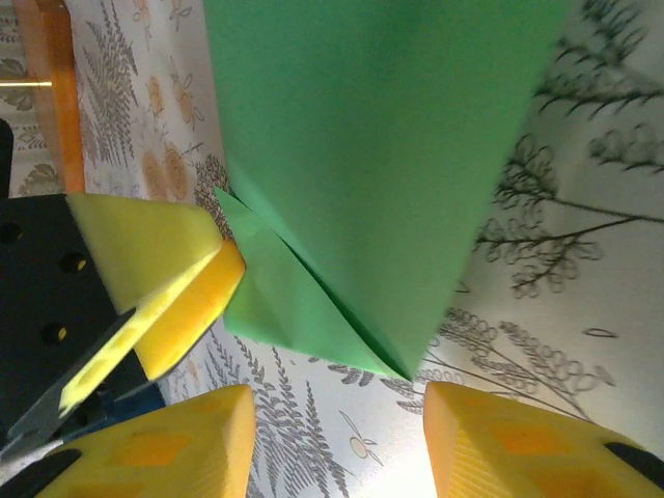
| distance from fingertips to the sheet at (384, 156) (centimetres) | 6 |
